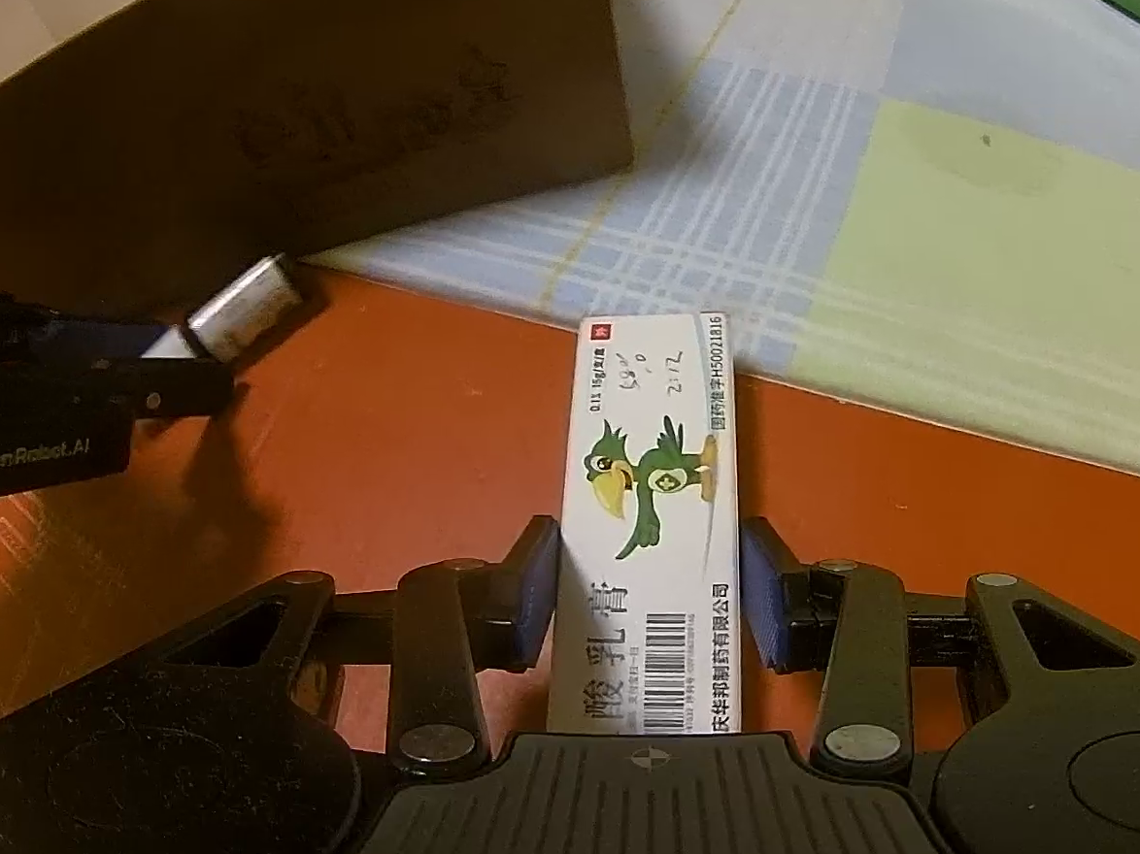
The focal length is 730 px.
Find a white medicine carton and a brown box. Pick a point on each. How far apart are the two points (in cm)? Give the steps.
White medicine carton: at (648, 619), depth ≈ 12.5 cm
Brown box: at (340, 23), depth ≈ 17.2 cm
Gap in the image plane ≈ 16.3 cm
Depth gap = 17.2 − 12.5 = 4.7 cm
Straight-line distance = √(gap in the image plane² + depth gap²) = √(16.3² + 4.7²) = 17.0 cm
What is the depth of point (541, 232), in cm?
23.9
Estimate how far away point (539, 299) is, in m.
0.224
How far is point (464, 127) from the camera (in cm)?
21.6
